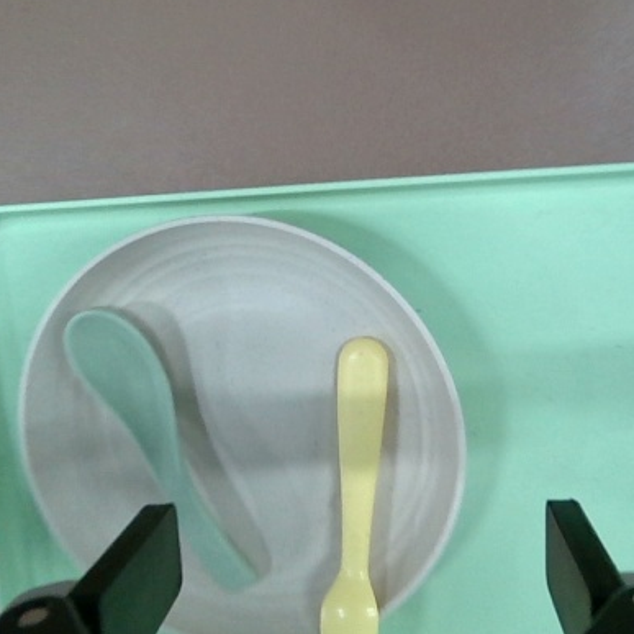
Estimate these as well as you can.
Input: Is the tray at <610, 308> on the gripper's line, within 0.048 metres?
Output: no
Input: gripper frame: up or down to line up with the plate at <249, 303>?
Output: It's up.
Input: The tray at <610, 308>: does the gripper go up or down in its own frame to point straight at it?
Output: In gripper coordinates, the vertical direction toward the tray at <610, 308> is up.
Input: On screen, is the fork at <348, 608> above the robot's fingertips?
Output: No.
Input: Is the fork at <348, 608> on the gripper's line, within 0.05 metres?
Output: no
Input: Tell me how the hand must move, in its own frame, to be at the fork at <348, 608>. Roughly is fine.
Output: The gripper should go 0.01 metres left, 0.10 metres down and 0.10 metres forward.
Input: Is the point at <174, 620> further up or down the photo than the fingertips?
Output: In the photo, the point at <174, 620> appears further down.
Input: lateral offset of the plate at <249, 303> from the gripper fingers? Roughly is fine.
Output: Looks like 0.06 metres left.
